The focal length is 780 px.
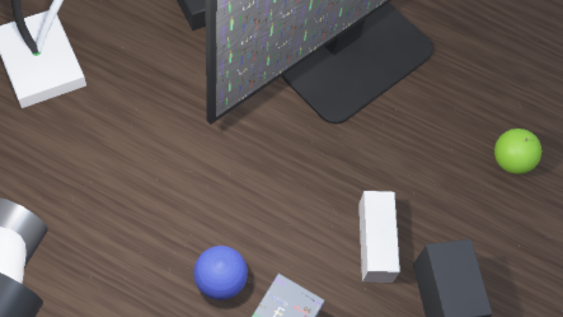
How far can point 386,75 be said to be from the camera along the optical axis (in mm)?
1150

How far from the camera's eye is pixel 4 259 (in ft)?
1.899

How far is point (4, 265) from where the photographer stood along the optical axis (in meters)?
0.568

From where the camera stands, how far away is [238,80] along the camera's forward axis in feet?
3.184

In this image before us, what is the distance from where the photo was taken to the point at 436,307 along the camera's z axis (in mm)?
949

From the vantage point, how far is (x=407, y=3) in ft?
4.031

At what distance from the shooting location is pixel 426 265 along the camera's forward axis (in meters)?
0.971

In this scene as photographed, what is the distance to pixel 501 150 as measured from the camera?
107.1 centimetres

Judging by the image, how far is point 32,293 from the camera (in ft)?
1.685
